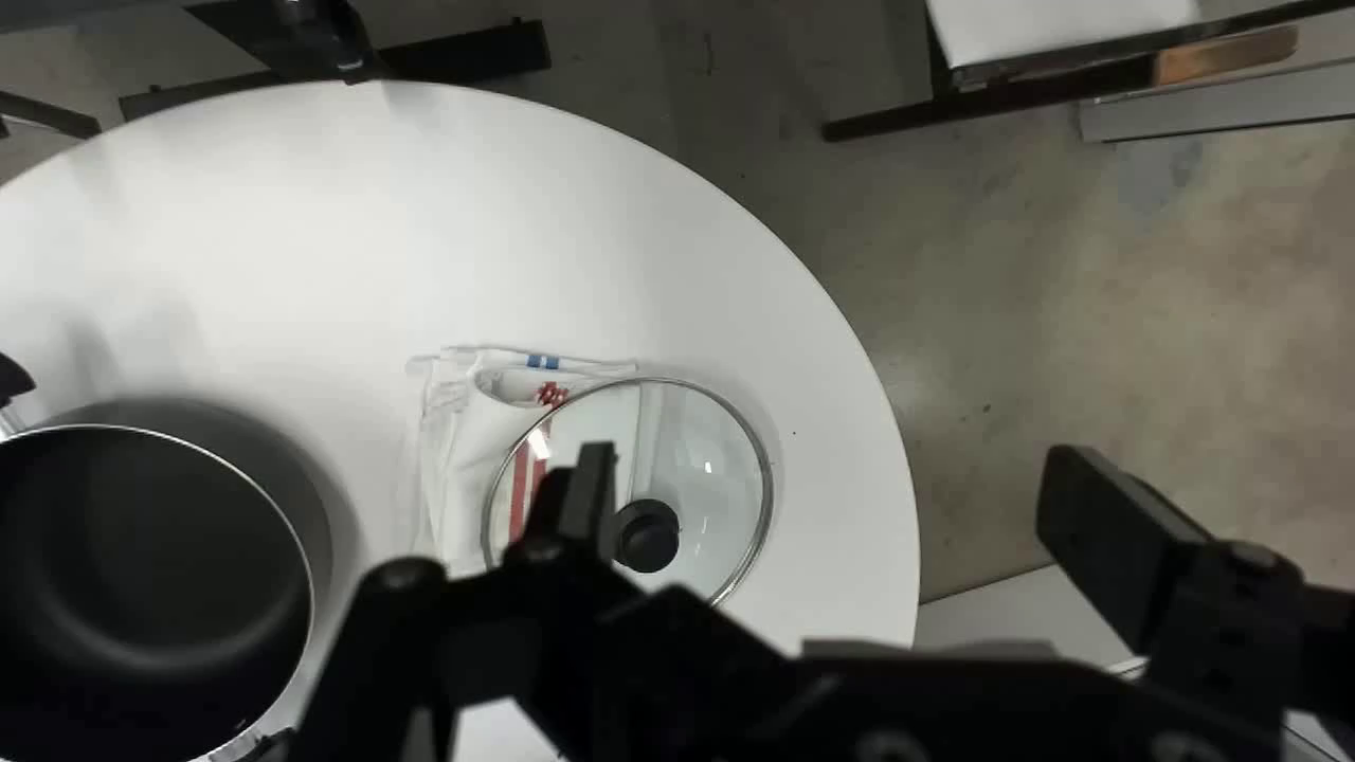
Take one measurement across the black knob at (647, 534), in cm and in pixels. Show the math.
Real span ~ 5.6 cm
Opposite edges: (647, 499), (647, 572)
Span in pixels = 572 - 499 = 73 px
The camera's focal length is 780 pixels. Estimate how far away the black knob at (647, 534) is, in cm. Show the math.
Depth = focal length * real span / span in pixels = 780 * 5.6 / 73 = 59.8 cm
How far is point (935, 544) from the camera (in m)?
1.668
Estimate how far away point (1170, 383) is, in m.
1.701
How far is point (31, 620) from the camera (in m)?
0.568
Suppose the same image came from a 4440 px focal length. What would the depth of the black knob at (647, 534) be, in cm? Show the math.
Depth = focal length * real span / span in pixels = 4440 * 5.6 / 73 = 340.6 cm
